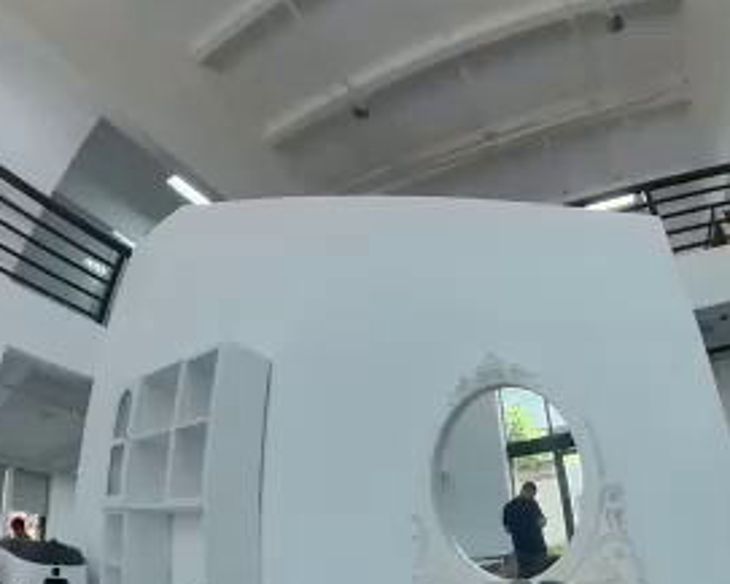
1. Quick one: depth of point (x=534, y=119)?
Maybe 518 centimeters.
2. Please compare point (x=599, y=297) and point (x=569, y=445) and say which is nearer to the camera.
That's point (x=569, y=445).
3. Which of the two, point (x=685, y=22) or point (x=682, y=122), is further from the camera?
Point (x=682, y=122) sits farther back.
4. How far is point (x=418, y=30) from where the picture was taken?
Roughly 457 centimeters from the viewpoint.
